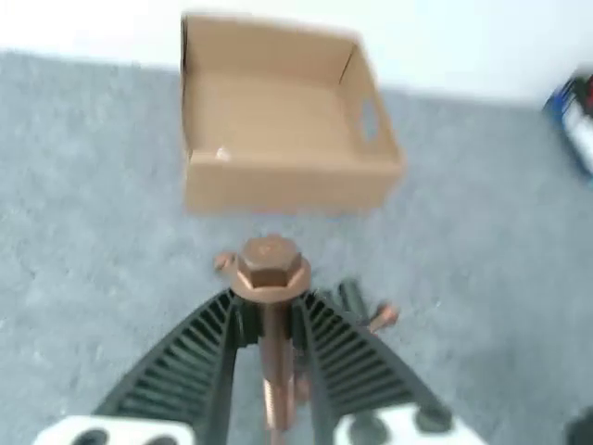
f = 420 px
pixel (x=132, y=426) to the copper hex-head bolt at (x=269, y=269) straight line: 51 millimetres.
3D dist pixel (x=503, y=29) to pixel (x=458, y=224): 255 millimetres.
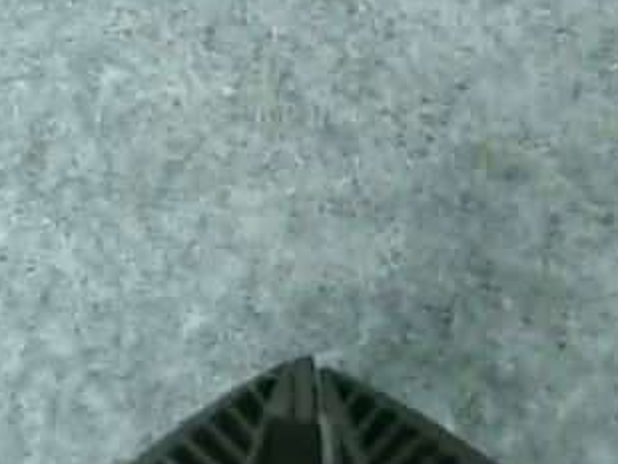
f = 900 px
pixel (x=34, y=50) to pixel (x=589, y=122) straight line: 125 millimetres.
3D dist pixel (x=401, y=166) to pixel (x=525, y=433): 62 millimetres.
